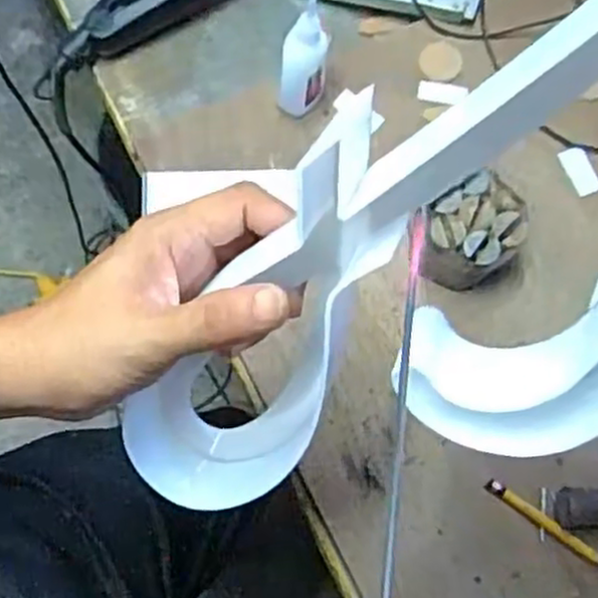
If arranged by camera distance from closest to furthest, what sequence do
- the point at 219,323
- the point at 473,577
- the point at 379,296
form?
the point at 219,323
the point at 473,577
the point at 379,296

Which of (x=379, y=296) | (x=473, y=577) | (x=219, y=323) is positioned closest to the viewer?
(x=219, y=323)

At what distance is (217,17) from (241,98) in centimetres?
7.5

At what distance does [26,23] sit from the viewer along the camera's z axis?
1.466 metres

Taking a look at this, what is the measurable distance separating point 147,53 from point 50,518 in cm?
37.9

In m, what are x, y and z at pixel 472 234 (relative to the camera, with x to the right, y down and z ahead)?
(0.116, -0.040, 0.523)

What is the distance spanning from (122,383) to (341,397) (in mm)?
250

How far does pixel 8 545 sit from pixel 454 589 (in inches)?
11.61

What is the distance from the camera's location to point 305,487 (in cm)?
50.5

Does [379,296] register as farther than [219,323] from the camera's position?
Yes

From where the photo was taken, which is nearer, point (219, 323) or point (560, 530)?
point (219, 323)

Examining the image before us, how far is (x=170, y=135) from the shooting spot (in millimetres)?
618

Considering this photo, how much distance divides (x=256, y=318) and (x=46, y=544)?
258 millimetres

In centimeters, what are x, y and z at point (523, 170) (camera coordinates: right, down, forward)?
(17.1, -9.4, 60.7)

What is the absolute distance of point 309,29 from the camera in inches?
21.48

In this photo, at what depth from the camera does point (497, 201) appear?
1.743 ft

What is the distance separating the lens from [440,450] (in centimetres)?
50.8

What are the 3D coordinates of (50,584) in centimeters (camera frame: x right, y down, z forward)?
(-15.1, 17.3, 41.9)

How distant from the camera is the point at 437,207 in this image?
526mm

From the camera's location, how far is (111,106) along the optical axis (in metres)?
0.608

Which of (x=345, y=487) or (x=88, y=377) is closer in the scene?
(x=88, y=377)

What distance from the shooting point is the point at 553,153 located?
60.8 centimetres

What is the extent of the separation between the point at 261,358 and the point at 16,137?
106.5cm
